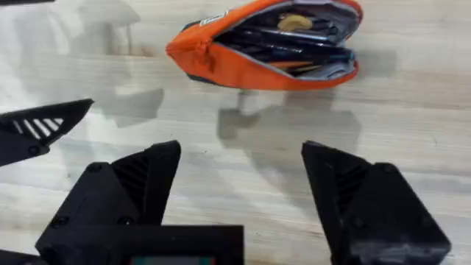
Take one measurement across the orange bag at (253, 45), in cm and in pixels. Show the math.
Real size ≈ 21.2 cm
Opposite edges: (167, 45), (344, 45)
Size in the image = 344 - 167 = 177 px
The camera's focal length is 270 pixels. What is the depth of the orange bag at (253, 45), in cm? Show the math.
Distance from the camera = focal length * real size / size in the image = 270 * 21.2 / 177 = 32.3 cm
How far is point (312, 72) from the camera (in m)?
0.328
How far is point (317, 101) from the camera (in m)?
0.370
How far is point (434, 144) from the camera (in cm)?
35.7
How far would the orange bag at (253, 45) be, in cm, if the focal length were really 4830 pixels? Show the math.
Distance from the camera = focal length * real size / size in the image = 4830 * 21.2 / 177 = 578.5 cm
